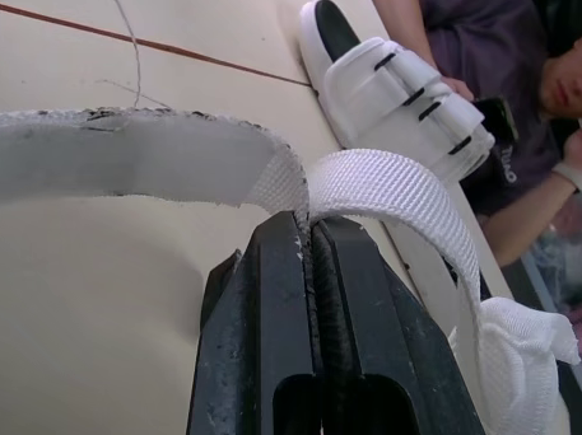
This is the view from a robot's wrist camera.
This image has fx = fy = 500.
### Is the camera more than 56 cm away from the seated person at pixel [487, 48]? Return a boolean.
True

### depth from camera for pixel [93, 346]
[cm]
10

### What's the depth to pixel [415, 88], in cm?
30

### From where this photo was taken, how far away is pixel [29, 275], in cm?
9

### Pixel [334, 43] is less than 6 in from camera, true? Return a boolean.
False

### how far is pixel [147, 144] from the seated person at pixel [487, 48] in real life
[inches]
38

